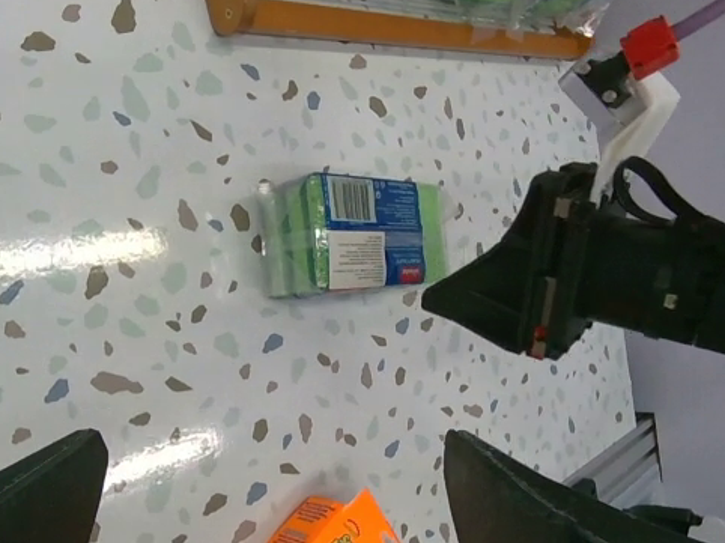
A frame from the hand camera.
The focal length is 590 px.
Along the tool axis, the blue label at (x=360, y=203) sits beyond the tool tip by 9 inches.
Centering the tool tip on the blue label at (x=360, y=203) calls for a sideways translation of 2 inches to the right.
